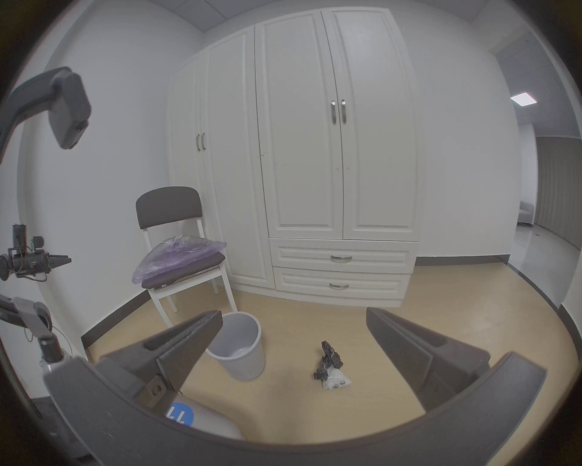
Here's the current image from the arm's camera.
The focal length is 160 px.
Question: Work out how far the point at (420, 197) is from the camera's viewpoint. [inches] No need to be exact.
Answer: 23 inches.

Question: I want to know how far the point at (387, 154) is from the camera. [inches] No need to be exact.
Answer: 23 inches.

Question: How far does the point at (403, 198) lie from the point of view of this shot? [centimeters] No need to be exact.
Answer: 62 centimeters.

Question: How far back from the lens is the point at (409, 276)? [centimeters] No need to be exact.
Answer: 71 centimeters.

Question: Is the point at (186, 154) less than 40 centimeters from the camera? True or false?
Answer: False.

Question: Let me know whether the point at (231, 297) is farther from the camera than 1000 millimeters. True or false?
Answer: False.

